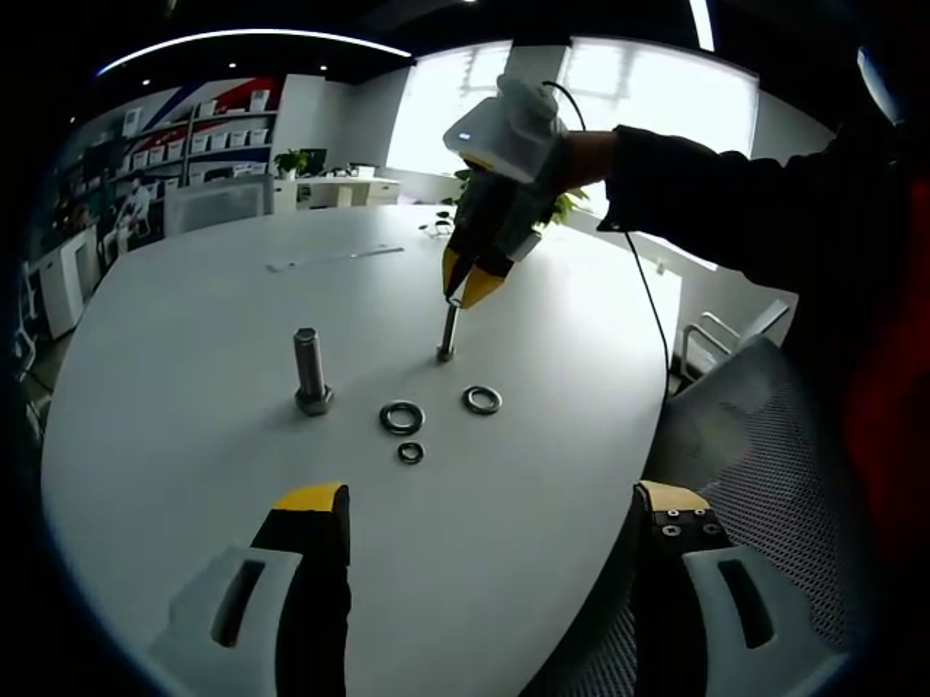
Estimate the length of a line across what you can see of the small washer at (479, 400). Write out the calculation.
Actual size ≈ 3.6 cm
Edges: (464, 400), (502, 400)
Apparent size = 502 - 464 = 38 px
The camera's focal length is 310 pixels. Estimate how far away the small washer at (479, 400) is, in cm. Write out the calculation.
Distance from the camera = focal length × actual size / apparent size = 310 × 3.6 / 38 = 29.4 cm
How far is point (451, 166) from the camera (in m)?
3.32
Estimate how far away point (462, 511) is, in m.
0.18
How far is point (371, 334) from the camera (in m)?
0.33
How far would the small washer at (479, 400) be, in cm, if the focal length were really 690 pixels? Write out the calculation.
Distance from the camera = focal length × actual size / apparent size = 690 × 3.6 / 38 = 65.4 cm
